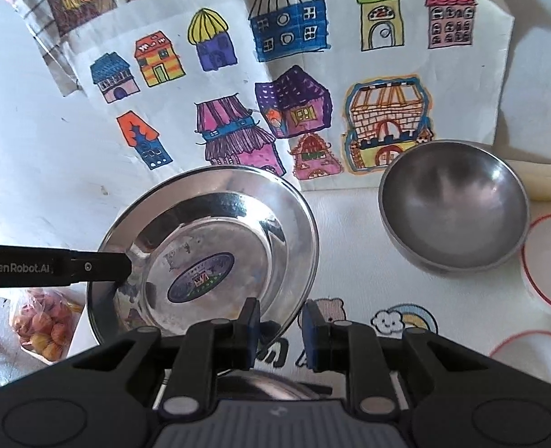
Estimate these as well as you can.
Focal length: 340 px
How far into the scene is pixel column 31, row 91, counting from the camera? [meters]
0.278
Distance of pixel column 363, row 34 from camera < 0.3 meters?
yes
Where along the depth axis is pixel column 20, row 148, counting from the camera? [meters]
0.360
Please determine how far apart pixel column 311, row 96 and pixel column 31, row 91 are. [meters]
0.305
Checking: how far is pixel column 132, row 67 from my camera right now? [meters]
0.250
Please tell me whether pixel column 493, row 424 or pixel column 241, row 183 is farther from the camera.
pixel column 241, row 183
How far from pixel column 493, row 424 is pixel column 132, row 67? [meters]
0.316
